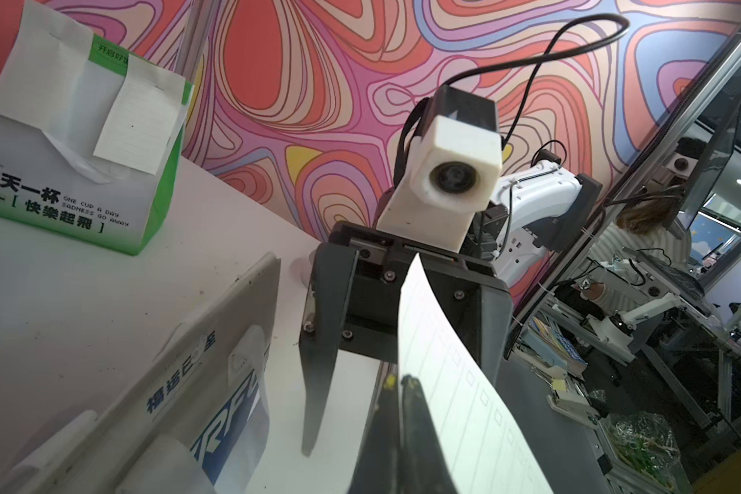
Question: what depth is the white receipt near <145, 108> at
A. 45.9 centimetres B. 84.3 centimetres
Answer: A

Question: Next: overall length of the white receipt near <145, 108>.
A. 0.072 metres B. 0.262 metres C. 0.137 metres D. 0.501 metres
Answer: C

